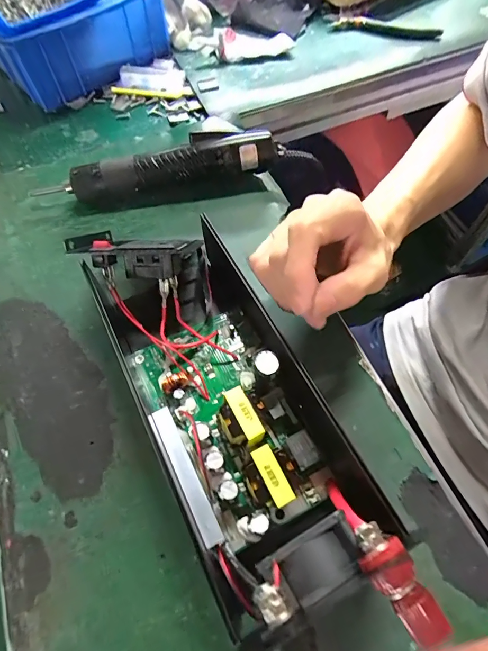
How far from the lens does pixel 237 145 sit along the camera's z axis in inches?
14.07

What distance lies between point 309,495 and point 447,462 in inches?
9.14

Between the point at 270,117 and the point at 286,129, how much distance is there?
37mm

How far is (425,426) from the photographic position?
1.361 ft

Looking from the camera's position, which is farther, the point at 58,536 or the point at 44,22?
the point at 44,22

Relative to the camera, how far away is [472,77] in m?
0.34

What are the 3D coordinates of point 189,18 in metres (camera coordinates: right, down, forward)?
(-0.068, -0.384, 0.474)

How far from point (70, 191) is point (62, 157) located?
67 millimetres

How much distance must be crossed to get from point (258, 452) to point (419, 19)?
68.8 centimetres

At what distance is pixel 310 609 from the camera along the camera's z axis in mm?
159

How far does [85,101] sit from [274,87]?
22.6 centimetres

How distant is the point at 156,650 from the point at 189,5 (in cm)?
63.3

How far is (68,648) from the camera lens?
21.6 centimetres

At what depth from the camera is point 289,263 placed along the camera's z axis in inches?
8.29

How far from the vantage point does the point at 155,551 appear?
239 millimetres

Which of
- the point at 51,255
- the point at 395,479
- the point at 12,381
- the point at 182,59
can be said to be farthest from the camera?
the point at 182,59

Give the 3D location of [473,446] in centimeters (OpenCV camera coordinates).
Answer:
(23.6, 12.4, 38.9)

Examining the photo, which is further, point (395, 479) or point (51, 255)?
point (51, 255)

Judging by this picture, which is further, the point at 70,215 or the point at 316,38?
the point at 316,38

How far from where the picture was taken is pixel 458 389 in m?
0.38

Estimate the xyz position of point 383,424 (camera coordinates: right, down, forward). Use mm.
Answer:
(101, 71, 274)

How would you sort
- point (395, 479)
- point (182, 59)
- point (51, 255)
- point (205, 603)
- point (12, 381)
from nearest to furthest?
point (205, 603), point (395, 479), point (12, 381), point (51, 255), point (182, 59)

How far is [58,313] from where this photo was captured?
1.044 ft
